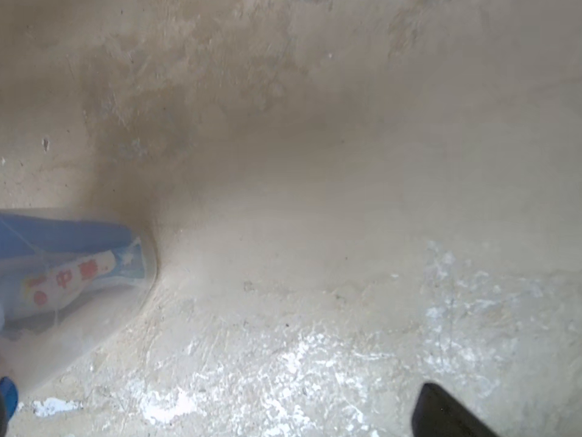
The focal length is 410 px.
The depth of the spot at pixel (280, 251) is 23.6 cm.
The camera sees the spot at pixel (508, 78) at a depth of 22.0 cm.
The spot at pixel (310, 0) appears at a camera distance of 22.6 cm.
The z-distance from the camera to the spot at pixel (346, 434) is 23.8 cm.
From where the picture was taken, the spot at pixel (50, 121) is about 24.8 cm away.
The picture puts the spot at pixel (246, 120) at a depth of 23.4 cm.
